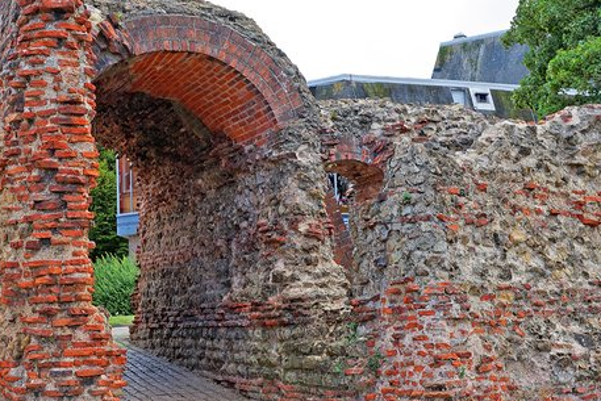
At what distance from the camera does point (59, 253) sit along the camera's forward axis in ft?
26.8

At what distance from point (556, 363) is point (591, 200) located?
1.91m

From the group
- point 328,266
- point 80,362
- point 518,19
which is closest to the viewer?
point 80,362

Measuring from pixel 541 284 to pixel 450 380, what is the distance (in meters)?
1.59

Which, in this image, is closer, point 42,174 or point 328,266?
point 42,174

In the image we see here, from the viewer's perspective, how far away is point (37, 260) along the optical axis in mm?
8081

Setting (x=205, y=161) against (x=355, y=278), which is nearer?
(x=355, y=278)

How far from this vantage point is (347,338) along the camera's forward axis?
9.49 metres

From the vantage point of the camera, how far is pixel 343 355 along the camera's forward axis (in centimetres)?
971

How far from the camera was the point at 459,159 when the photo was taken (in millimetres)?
8416

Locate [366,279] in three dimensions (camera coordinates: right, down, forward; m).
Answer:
(0.66, 0.79, 8.71)

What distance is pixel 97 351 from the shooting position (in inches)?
316

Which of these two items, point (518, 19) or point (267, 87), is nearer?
point (267, 87)

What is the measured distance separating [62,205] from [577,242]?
17.0 ft

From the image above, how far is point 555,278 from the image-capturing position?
867 cm

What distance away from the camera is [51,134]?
844cm

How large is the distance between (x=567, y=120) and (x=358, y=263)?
111 inches

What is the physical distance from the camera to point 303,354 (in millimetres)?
10415

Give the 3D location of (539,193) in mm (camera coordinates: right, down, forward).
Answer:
(2453, -67, 8835)

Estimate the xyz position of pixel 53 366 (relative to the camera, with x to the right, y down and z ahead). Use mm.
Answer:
(-2200, 1476, 7878)

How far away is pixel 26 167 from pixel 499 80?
103 feet

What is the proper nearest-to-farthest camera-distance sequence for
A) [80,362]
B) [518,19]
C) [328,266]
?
1. [80,362]
2. [328,266]
3. [518,19]

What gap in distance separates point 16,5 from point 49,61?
0.95m
